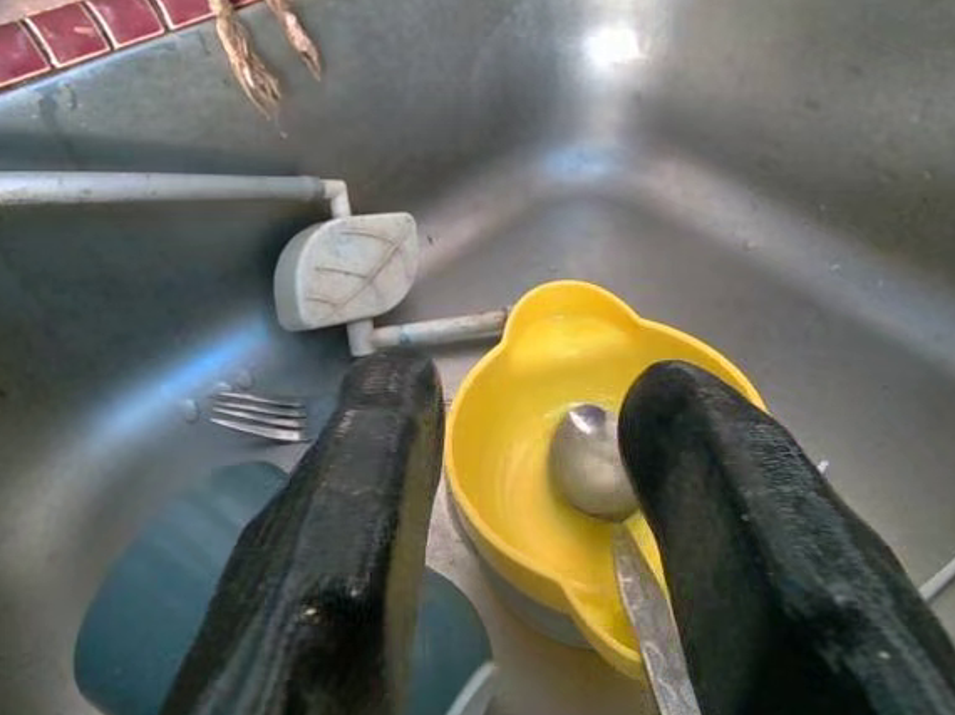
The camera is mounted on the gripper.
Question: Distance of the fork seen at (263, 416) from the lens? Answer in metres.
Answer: 0.295 m.

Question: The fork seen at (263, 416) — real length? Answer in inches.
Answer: 1.7 in.

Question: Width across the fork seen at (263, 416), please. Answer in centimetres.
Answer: 1.8 cm.

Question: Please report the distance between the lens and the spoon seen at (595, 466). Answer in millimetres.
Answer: 243 mm.

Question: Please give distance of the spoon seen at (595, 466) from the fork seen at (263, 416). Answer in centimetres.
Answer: 14.7 cm.

